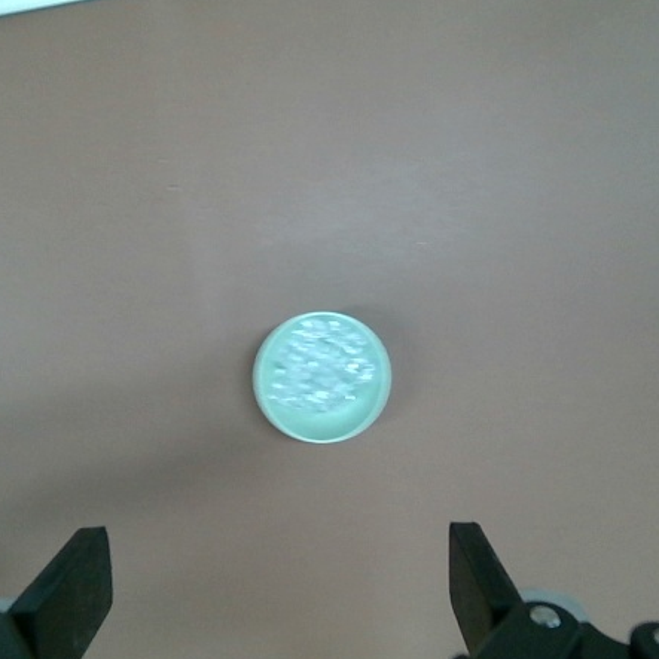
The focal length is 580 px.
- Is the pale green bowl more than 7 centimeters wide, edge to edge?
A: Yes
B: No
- A: Yes
